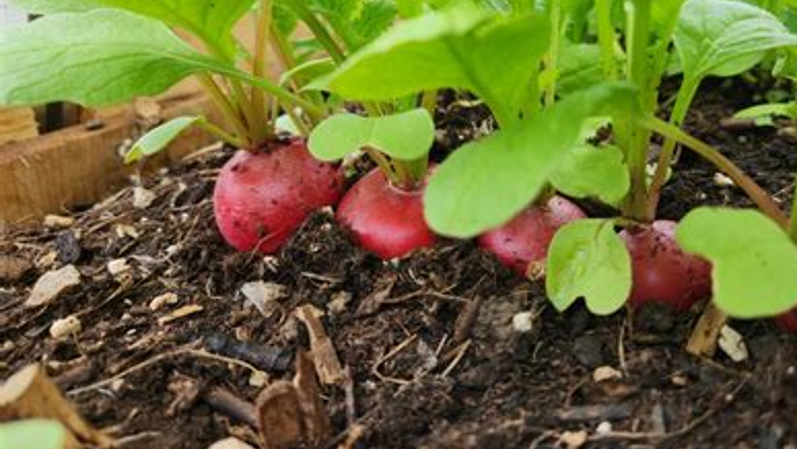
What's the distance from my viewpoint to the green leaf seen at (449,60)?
11.4 inches.
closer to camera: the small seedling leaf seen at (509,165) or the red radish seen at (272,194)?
The small seedling leaf.
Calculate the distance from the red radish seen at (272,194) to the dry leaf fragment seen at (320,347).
2.3 inches.
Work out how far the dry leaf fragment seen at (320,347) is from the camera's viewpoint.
13.1 inches.
